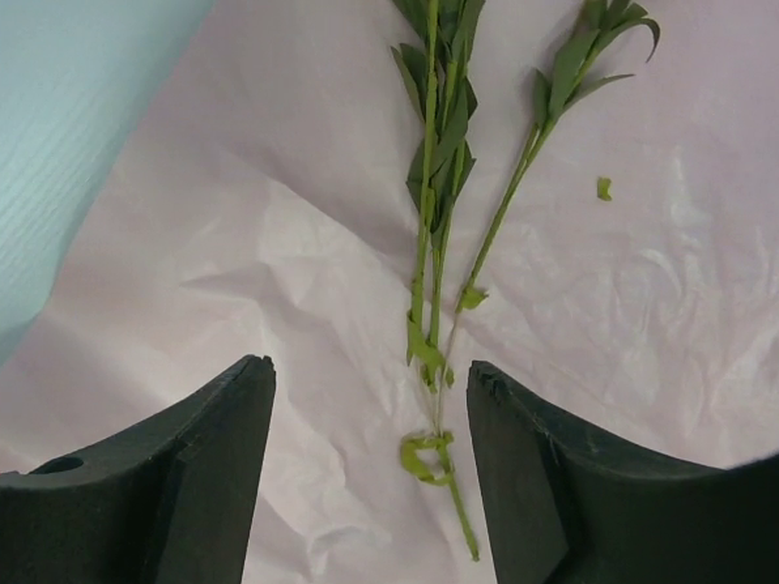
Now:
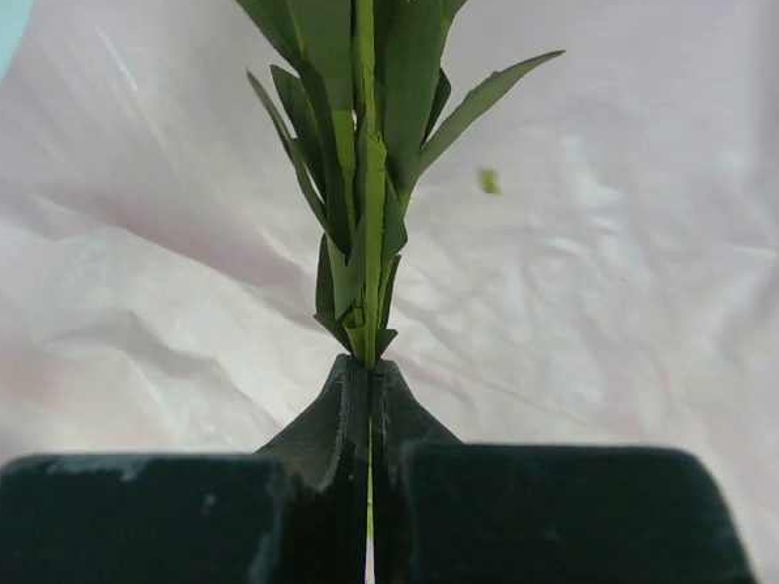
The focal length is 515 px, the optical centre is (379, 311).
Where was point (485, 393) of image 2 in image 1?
[558, 382]
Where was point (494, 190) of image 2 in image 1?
[606, 197]
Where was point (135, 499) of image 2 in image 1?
on the gripper
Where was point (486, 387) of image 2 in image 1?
[560, 376]
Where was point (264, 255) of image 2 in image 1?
[397, 226]
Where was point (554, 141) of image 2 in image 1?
[664, 162]
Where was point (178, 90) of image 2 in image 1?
[354, 60]
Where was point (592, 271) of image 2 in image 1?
[671, 282]
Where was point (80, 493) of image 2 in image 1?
on the gripper
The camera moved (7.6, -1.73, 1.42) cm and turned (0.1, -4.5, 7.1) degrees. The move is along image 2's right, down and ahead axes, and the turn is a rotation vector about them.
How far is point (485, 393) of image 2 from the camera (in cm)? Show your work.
In image 1: (558, 382)
Lens distortion: small
With the camera's turn undone = (558, 382) rotated by (-0.1, 4.5, -7.1) degrees = (612, 359)
Disparity in x = 612 − 485 = 127 px
Pixels from centre = 612 − 379 = 233 px
Depth = (focal length × move right − pixels from centre × move ahead) / disparity = (515 × 7.6 − 233 × 1.42) / 127 = (3914 − 330.86) / 127 = 3583.14 / 127 = 28.2 cm
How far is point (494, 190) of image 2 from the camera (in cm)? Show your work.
In image 1: (606, 197)
Lens distortion: small
With the camera's turn undone = (606, 197) rotated by (-0.1, 4.5, -7.1) degrees = (639, 163)
Disparity in x = 639 − 494 = 145 px
Pixels from centre = 639 − 379 = 260 px
Depth = (focal length × move right − pixels from centre × move ahead) / disparity = (515 × 7.6 − 260 × 1.42) / 145 = (3914 − 369.2) / 145 = 3544.8 / 145 = 24.4 cm
